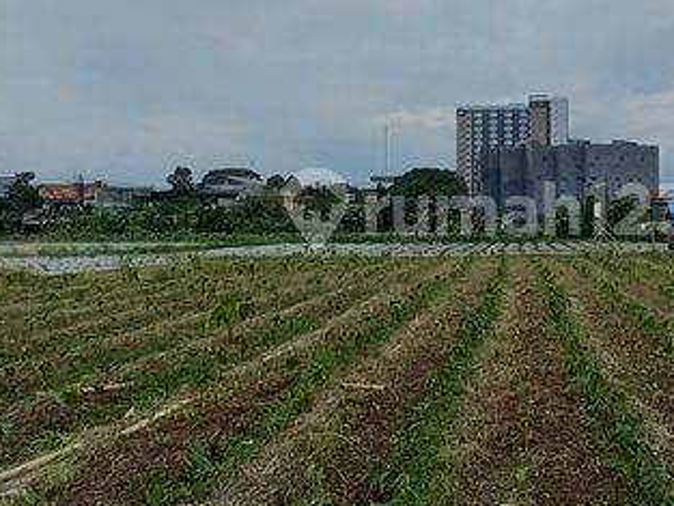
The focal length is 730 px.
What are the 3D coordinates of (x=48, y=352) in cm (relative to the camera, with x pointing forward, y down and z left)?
(876, 104, 299)

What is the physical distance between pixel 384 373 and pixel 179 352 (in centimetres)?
257

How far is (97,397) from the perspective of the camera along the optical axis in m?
6.66

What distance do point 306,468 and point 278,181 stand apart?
57995 mm

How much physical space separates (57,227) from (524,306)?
38345 mm

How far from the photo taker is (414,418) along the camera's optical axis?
18.2ft

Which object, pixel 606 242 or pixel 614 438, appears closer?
pixel 614 438

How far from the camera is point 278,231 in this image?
4013 centimetres

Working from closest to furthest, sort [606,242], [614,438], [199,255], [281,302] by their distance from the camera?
[614,438] → [281,302] → [199,255] → [606,242]

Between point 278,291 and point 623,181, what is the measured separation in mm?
46769

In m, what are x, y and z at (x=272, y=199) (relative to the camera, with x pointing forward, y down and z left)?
(46.68, -3.37, 3.66)

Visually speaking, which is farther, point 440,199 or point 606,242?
point 440,199

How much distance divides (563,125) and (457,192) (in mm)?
26348

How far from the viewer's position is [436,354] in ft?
25.5

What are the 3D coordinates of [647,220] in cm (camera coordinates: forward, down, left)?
(3494, -158, -1580)

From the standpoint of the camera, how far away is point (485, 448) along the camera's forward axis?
15.5 ft

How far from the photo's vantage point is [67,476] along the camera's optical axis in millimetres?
4741

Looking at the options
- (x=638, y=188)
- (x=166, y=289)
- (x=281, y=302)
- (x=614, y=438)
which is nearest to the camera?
(x=614, y=438)

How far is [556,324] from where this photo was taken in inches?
371

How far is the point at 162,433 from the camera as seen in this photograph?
17.9 feet

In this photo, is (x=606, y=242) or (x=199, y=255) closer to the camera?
(x=199, y=255)

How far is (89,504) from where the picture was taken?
4.34 m

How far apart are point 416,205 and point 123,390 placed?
3686 centimetres
